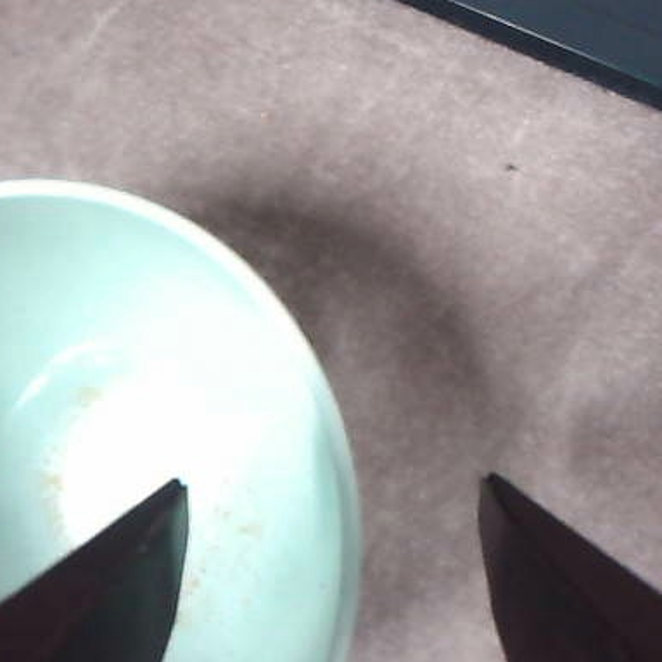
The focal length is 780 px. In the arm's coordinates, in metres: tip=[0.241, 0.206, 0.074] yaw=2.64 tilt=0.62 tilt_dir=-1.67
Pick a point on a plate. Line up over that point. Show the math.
Plate: at (161, 353)
Spot straight below the gripper: (336, 502)
Offset right in the picture ≈ -0.049 m
Offset up in the picture ≈ 0.030 m
Picture right, in the arm's axes = (cos(yaw), sin(yaw)) = (cos(2.64), sin(2.64)) = (-0.877, 0.481)
Picture up, in the arm's axes = (-sin(yaw), cos(yaw)) = (-0.481, -0.877)
Move = offset right * picture right + offset up * picture up = -0.049 * (-0.877, 0.481) + 0.030 * (-0.481, -0.877) = (0.029, -0.050) m
Goal = tip + move = (0.241, 0.206) + (0.029, -0.050) = (0.270, 0.156) m
Length of the move = sqrt(0.029^2 + (-0.050)^2) = 0.058 m
Lined up already (within 0.02 m)? 0.058 >= 0.02, so no
